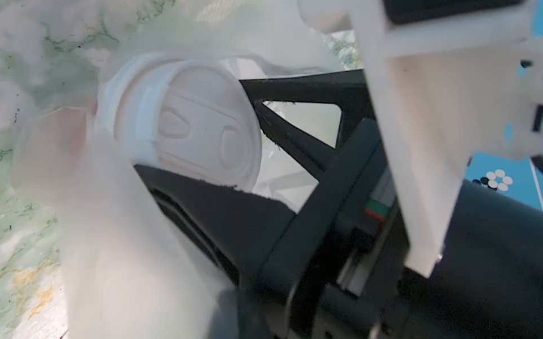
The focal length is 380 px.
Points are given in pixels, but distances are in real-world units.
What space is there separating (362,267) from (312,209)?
19 millimetres

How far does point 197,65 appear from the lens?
0.171 m

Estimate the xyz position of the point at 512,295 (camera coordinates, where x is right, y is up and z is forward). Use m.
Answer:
(0.062, -0.029, 0.115)

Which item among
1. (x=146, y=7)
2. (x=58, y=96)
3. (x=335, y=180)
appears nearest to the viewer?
(x=335, y=180)

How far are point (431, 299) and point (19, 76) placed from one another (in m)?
0.291

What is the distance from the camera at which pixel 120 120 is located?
0.151 m

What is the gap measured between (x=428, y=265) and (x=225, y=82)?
11.6 centimetres

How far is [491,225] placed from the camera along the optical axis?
12.3cm

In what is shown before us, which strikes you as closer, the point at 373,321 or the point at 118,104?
the point at 373,321

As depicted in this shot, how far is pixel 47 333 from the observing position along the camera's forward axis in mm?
294

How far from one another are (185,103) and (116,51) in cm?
19.5

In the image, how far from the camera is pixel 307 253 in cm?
10.6

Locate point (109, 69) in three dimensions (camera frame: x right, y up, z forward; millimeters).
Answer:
(-143, 83, 314)

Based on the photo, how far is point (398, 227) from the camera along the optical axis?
0.115 metres

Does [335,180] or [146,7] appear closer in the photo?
[335,180]

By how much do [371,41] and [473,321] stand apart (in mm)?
78

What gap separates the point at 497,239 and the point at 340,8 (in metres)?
0.080

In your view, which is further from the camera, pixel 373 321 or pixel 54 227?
pixel 54 227

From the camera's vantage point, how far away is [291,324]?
106 millimetres

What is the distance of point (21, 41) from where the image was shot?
25.9 centimetres

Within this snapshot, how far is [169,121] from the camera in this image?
16.0 cm

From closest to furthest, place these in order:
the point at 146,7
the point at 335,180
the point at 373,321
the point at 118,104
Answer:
the point at 373,321 → the point at 335,180 → the point at 118,104 → the point at 146,7

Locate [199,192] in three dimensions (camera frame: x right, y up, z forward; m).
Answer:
(-0.025, -0.006, 0.129)
